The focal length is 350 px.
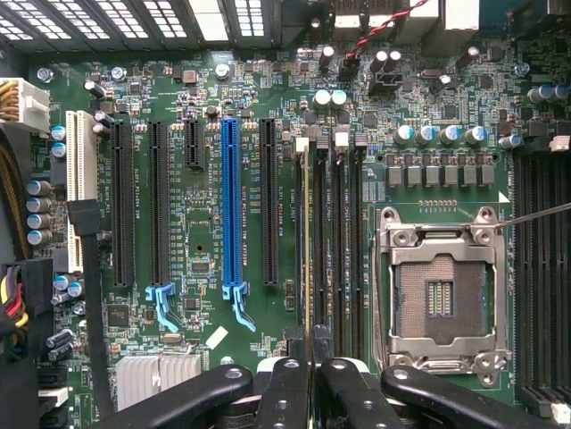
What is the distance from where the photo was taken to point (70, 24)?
6.73 inches

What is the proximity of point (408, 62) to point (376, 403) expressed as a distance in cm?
18.3

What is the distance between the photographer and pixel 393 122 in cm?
19.9

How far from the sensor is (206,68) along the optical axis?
19.9 cm

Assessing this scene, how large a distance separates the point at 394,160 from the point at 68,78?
0.192 metres

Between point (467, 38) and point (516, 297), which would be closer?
point (467, 38)

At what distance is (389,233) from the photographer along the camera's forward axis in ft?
0.645

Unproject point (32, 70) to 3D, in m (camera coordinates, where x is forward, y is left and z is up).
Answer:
(0.198, 0.143, 0.085)

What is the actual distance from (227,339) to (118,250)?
0.079 metres

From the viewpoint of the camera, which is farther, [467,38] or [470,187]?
[470,187]

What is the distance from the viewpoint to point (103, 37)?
0.601 ft

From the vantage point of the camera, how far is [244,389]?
96 mm

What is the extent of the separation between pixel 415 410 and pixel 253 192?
0.442ft

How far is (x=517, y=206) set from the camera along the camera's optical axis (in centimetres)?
19.9

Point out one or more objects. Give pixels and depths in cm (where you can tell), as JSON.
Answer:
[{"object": "ram", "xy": [307, 233]}, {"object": "CPU socket", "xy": [441, 295], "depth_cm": 19.7}]

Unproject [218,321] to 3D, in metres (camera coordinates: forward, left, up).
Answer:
(0.199, 0.038, -0.058)

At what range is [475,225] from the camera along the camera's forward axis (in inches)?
7.72
